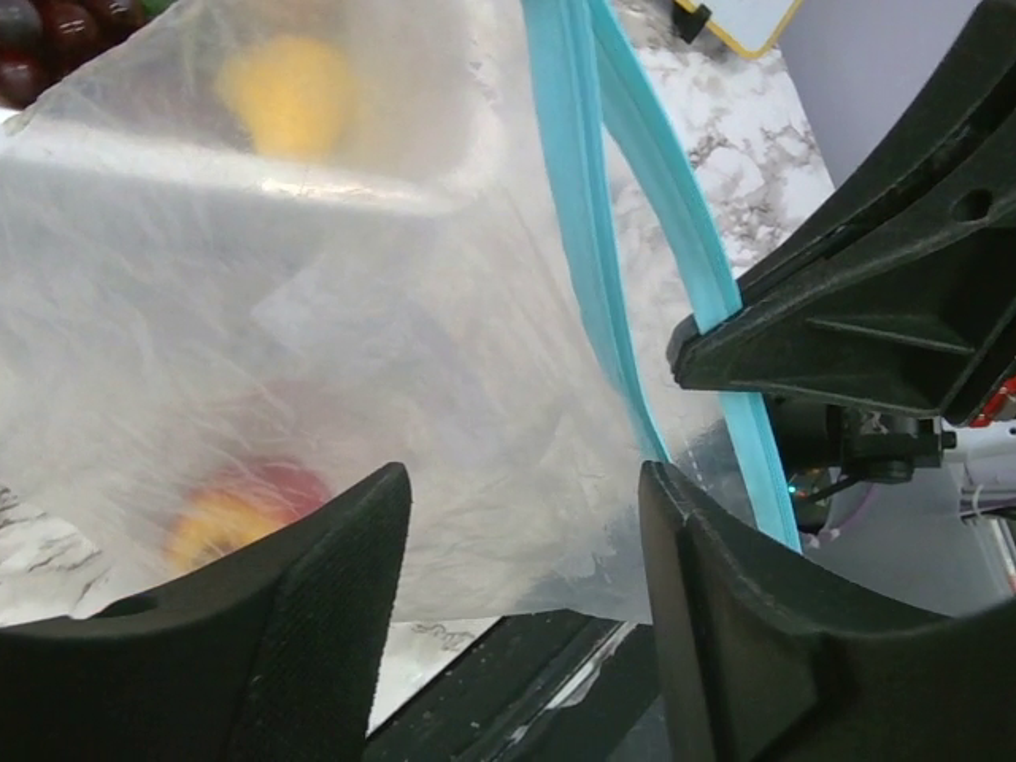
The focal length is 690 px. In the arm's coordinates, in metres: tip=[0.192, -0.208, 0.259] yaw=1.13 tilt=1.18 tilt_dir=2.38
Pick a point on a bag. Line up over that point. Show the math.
Bag: at (197, 183)
Going straight down, the gripper lands at: (240, 504)
Error right in the picture ≈ -0.054 m
Error up in the picture ≈ 0.095 m
Picture right, in the arm's axes = (cos(yaw), sin(yaw)) = (cos(1.13), sin(1.13)) = (0.427, 0.904)
Picture up, in the arm's axes = (-sin(yaw), cos(yaw)) = (-0.904, 0.427)
Move = error right · picture right + error up · picture up = -0.054 · (0.427, 0.904) + 0.095 · (-0.904, 0.427) = (-0.109, -0.008) m
New position = tip + move = (0.192, -0.208) + (-0.109, -0.008) = (0.083, -0.216) m
Length of the move = √((-0.109)² + (-0.008)²) = 0.109 m
Lined up before moving (within 0.02 m)? 0.109 ≥ 0.02, so no
